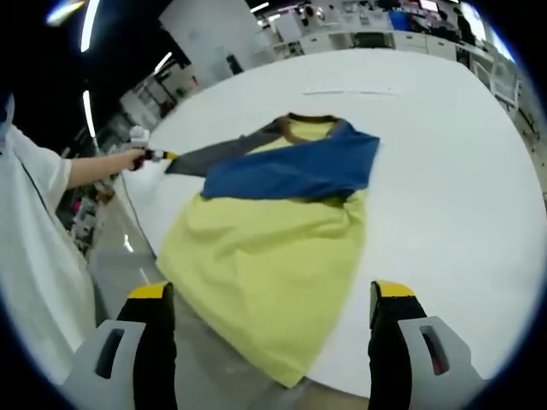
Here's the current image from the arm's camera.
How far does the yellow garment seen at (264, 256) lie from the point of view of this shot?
23.9 cm
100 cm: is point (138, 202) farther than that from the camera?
No
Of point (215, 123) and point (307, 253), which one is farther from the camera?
Point (215, 123)
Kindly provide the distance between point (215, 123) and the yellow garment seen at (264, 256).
56.7 cm
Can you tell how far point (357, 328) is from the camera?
14.5 cm
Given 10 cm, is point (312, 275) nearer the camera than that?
No
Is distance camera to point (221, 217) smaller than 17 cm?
No
